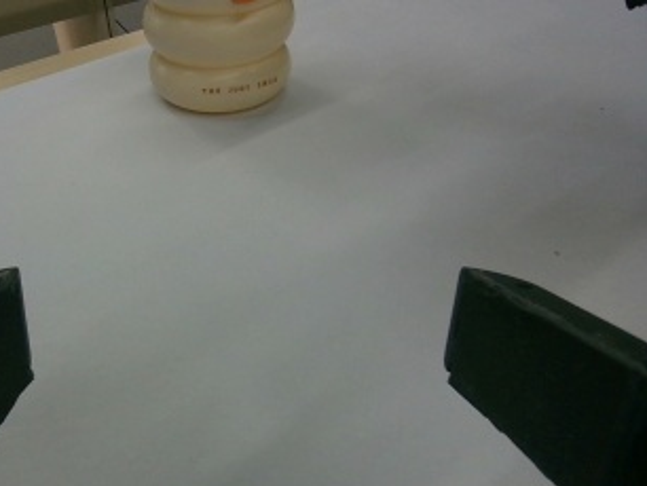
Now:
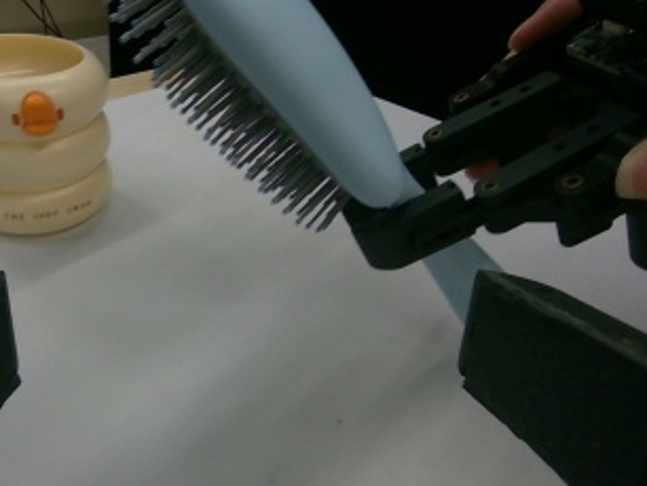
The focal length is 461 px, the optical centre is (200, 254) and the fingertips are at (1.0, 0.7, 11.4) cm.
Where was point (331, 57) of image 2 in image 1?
out of view
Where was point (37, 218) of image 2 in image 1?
[231, 92]
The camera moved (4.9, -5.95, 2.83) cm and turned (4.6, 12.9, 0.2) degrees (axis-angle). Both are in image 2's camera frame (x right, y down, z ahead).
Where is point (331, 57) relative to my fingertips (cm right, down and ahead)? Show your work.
Match in image 1: out of view, so can't triangulate
Estimated depth ≈ 13.0 cm
Right of the camera = (x − centre x) × depth ÷ focal length = (331 − 200) × 13.0 ÷ 461 = 3.7 cm
Down from the camera = (y − centre y) × depth ÷ focal length = (57 − 254) × 13.0 ÷ 461 = -5.6 cm
Offset = (right, down, depth) − fingertips = (3.7, -5.6, 13.0) − (1.0, 0.7, 11.4) = (2.7, -6.3, 1.6) cm
Is that point where the fingertips would close? no
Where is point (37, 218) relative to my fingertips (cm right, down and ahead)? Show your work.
Match in image 1: (231, 92)
Lens distortion: small
Corrected for the turn = (231, 92) rotated by (-4.6, -12.9, -0.2) degrees = (127, 131)
Parallax in x = 127 − 37 = 90 px
Pixels from centre = 127 − 200 = -73 px
Depth = (focal length × move right − pixels from centre × move ahead) ÷ parallax = (461 × 4.9 − (-73) × 2.83) ÷ 90 = (2258.9 − (-206.59)) ÷ 90 = 2465.49 ÷ 90 = 27.4 cm
Right of the camera = (x − centre x) × depth ÷ focal length = (37 − 200) × 27.4 ÷ 461 = -9.7 cm
Down from the camera = (y − centre y) × depth ÷ focal length = (218 − 254) × 27.4 ÷ 461 = -2.1 cm
Offset = (right, down, depth) − fingertips = (-9.7, -2.1, 27.4) − (1.0, 0.7, 11.4) = (-10.7, -2.8, 16.0) cm
Is that point where the fingertips would close? no
